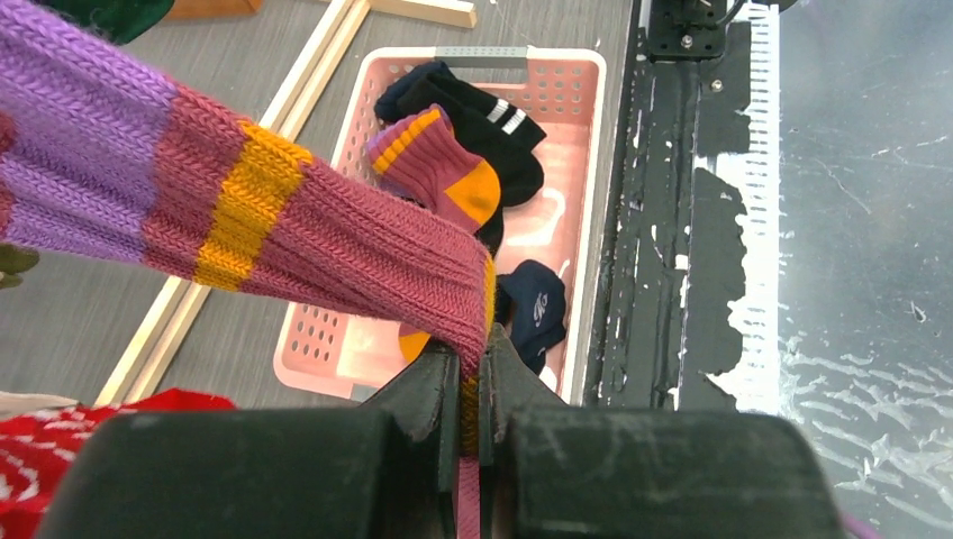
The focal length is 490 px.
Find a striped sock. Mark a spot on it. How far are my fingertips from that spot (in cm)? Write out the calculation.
Where the fingertips would meet: pixel (468, 330), depth ≈ 14.9 cm
Striped sock: pixel (418, 157), depth ≈ 40.1 cm
Forward = object depth − fingertip depth = 40.1 − 14.9 = 25.2 cm
Right of the fingertips ≈ -4.5 cm
Down from the fingertips ≈ -11.3 cm
Total distance = √(forward² + right² + down²) = √(25.2² + (-4.5)² + (-11.3)²) = 28.0 cm
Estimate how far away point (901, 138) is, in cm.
40.0
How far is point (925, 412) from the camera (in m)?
0.334
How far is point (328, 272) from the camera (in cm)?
11.9
